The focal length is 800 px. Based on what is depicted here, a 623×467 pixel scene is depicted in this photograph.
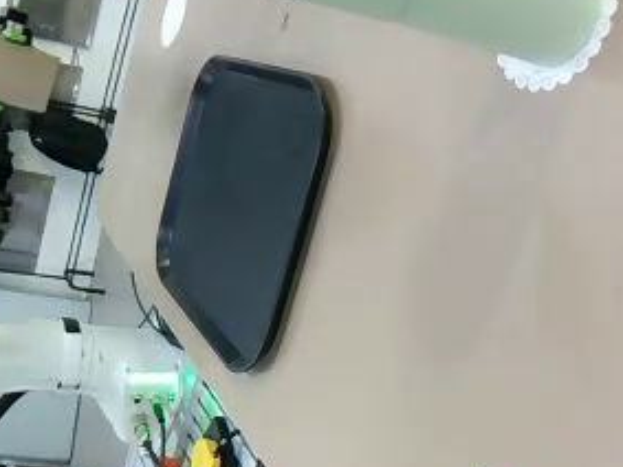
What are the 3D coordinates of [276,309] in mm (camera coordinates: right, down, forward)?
(-28, 61, 643)

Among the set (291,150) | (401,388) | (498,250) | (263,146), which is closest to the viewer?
(498,250)

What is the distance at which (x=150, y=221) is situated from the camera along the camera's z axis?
1.016 m

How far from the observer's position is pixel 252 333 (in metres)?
0.694

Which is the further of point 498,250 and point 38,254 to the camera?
point 38,254

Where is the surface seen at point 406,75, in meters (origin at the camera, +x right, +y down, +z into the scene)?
(0.067, -0.110, 0.551)

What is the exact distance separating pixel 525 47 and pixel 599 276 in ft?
0.404

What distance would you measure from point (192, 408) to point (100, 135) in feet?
11.233

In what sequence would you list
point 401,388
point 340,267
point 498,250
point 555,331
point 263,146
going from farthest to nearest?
point 263,146 → point 340,267 → point 401,388 → point 498,250 → point 555,331

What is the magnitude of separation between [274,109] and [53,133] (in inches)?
148.54

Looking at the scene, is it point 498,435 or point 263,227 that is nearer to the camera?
point 498,435

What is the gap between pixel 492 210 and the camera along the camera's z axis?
45.4cm

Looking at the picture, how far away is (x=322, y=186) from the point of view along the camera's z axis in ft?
2.067

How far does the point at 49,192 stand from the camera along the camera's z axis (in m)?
4.548

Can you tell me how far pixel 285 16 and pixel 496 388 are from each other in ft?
1.476

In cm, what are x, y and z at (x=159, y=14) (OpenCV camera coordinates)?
(-22.0, -32.7, 114.2)

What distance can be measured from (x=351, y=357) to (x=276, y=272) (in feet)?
0.462

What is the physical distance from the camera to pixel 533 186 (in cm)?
42.5

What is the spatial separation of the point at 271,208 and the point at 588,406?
387mm

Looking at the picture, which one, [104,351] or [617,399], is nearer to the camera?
[617,399]

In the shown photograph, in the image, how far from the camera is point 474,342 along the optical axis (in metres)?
0.447

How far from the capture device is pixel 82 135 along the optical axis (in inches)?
168.42

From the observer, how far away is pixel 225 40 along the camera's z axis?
2.878 ft
